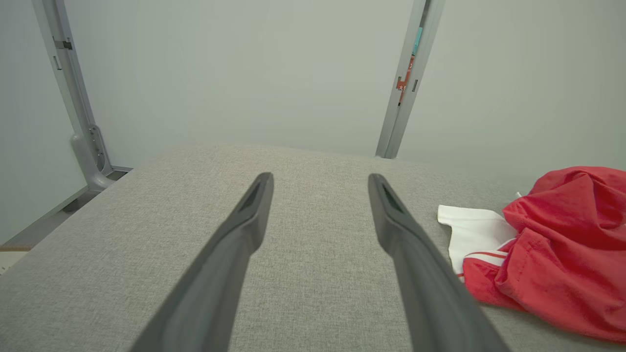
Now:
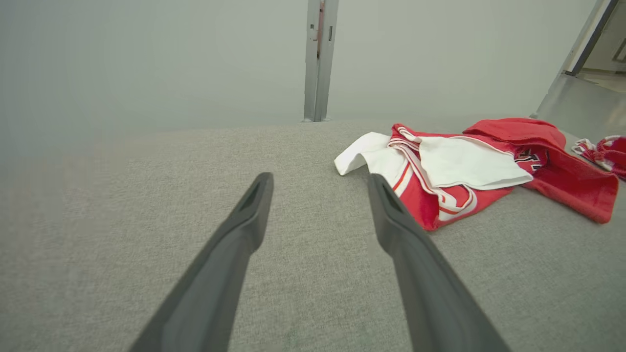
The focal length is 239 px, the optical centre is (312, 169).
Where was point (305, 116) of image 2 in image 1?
[376, 153]
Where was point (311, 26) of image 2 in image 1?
[398, 78]
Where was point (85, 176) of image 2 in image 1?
[220, 167]
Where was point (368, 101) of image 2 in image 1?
[440, 151]
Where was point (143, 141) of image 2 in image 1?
[257, 150]
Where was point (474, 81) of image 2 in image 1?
[557, 148]
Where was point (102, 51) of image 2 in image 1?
[230, 77]
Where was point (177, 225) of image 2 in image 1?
[290, 216]
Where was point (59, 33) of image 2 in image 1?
[203, 59]
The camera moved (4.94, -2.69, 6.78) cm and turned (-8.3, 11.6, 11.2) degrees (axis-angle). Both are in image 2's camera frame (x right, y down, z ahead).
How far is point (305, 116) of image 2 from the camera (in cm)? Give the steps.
Match in image 1: (376, 153)
Lens distortion: small
Corrected for the turn = (376, 153) rotated by (8.3, -11.6, -11.2) degrees = (320, 111)
Disparity in x = 320 - 305 = 15 px
Pixels from centre = 320 - 312 = 8 px
Depth = (focal length * move right - pixels from centre * move ahead) / disparity = (239 * 4.94 - 8 * 6.78) / 15 = (1180.66 - 54.24) / 15 = 1126.42 / 15 = 75.1 cm
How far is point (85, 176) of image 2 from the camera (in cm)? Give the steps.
Match in image 1: (220, 167)
Lens distortion: too large to triangulate
Depth: about 28.0 cm
